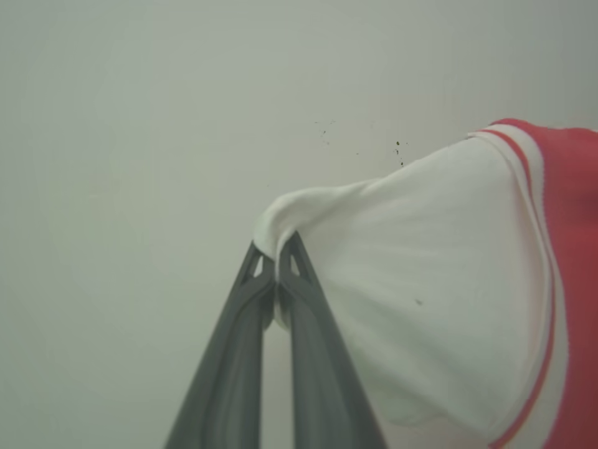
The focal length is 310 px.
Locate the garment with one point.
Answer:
(450,300)

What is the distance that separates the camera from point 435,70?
0.376 metres

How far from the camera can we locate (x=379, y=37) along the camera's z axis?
385 mm

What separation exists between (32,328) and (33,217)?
0.463 feet

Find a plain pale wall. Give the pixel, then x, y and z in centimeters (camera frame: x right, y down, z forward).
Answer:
(76, 155), at (-28.0, -8.7, 36.3)

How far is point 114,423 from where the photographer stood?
1.193 ft

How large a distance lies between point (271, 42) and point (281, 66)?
0.131 ft

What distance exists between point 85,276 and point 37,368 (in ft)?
0.443

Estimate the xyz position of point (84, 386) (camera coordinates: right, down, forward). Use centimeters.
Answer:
(-26.8, 20.3, 36.3)

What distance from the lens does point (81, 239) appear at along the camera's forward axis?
36.4 centimetres

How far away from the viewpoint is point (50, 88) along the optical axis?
0.362m

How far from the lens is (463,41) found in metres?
0.384

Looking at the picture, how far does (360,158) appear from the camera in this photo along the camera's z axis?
1.218 feet

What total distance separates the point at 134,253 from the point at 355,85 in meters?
0.344

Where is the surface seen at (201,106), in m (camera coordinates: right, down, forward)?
(-0.122, -0.148, 0.369)

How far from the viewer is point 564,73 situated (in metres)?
0.385
